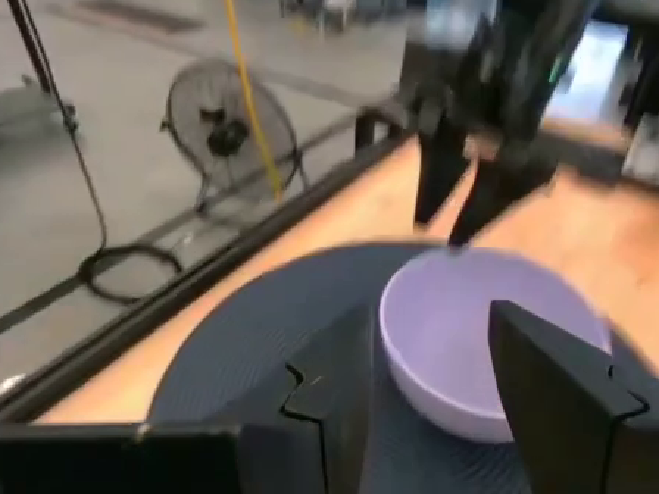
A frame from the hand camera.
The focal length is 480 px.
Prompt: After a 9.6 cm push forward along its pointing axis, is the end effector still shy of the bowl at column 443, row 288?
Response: yes

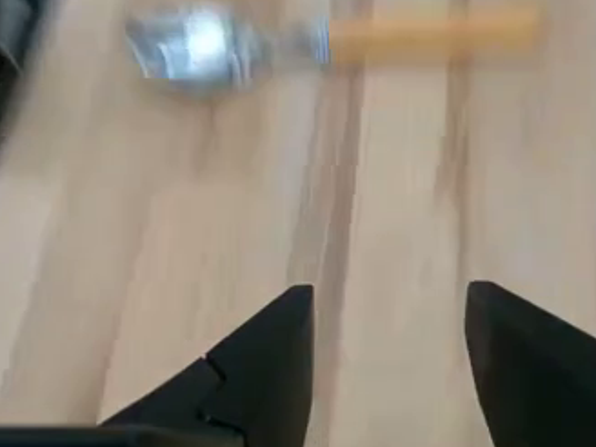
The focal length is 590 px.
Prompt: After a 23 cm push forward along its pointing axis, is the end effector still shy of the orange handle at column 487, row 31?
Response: no

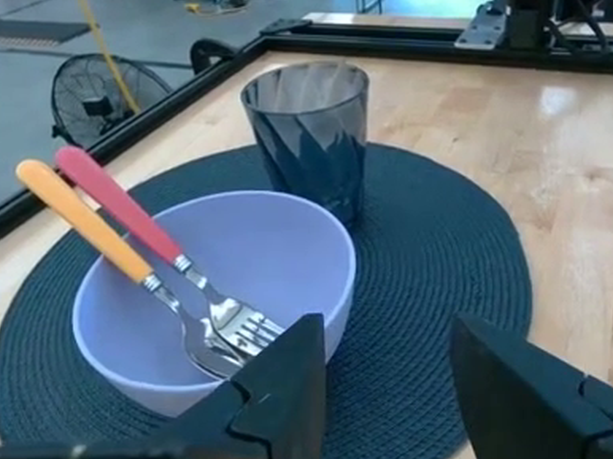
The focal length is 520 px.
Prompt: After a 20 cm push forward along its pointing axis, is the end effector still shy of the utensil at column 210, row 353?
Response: no

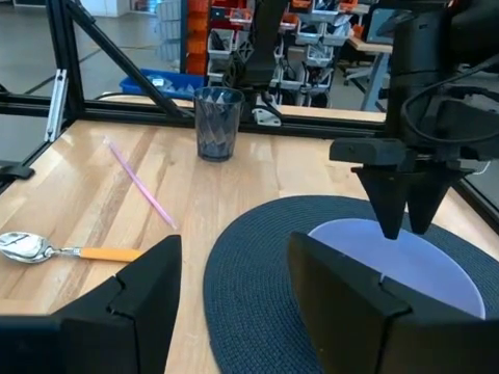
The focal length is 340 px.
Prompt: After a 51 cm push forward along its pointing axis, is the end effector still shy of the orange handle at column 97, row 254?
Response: no

